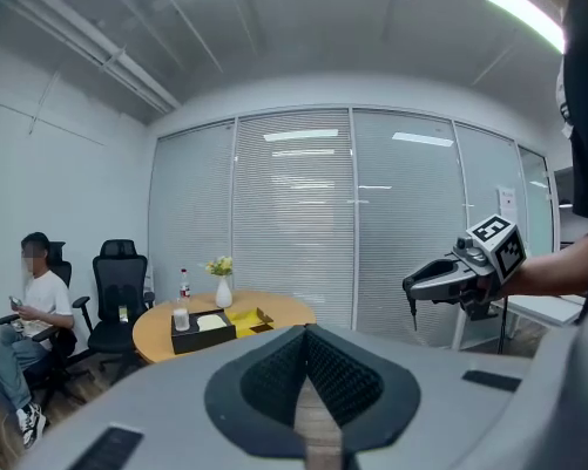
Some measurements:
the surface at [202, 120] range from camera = 1.64 meters
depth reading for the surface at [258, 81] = 1.54 meters
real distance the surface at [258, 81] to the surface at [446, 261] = 2.24 meters
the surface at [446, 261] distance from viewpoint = 0.24 meters
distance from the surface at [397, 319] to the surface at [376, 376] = 1.73 meters
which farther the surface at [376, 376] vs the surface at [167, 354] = The surface at [167, 354]
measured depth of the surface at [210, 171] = 1.62 meters
